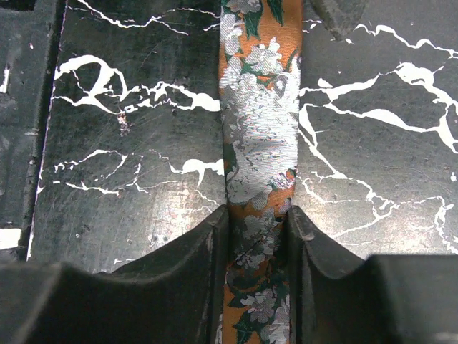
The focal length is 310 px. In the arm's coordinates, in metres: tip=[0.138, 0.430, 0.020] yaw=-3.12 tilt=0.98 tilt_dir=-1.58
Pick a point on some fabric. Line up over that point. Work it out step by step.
Fabric: pixel (260, 23)
Going straight down, the gripper lands at: (256, 211)
Gap right in the picture ≈ 0.002 m
Gap up in the picture ≈ 0.075 m
Picture right, in the arm's axes = (cos(yaw), sin(yaw)) = (cos(-3.12), sin(-3.12)) = (-1.000, -0.022)
Picture up, in the arm's axes = (-sin(yaw), cos(yaw)) = (0.022, -1.000)
Move = gap right × picture right + gap up × picture up = 0.002 × (-1.000, -0.022) + 0.075 × (0.022, -1.000) = (0.000, -0.075) m
New position = tip + move = (0.138, 0.430) + (0.000, -0.075) = (0.138, 0.355) m
Length of the move = √(0.000² + (-0.075)²) = 0.075 m
Already lined up (within 0.02 m)? 0.075 ≥ 0.02, so no
